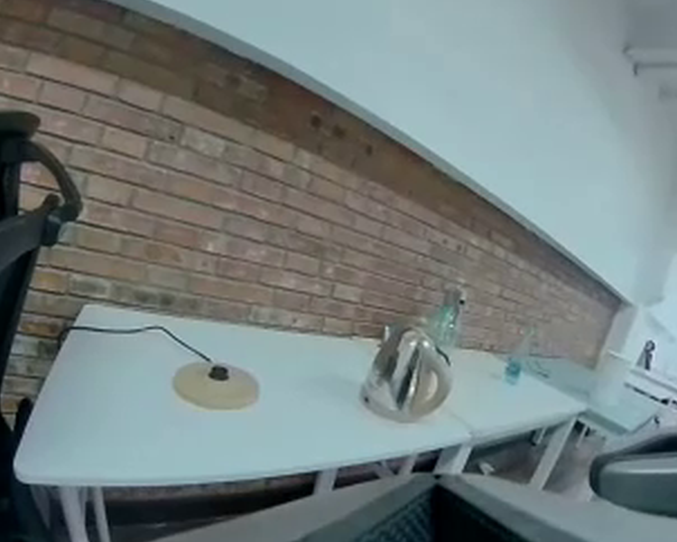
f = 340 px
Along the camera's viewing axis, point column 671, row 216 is 2.29m out.
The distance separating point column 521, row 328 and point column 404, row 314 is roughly 0.91m.
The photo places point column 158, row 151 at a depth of 0.84m.
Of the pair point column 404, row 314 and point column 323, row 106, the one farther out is point column 404, row 314.
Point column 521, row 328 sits 1.73m from the camera.
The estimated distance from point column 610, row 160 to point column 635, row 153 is 0.48m.
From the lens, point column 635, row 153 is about 1.77m away.
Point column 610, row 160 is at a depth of 1.61m.
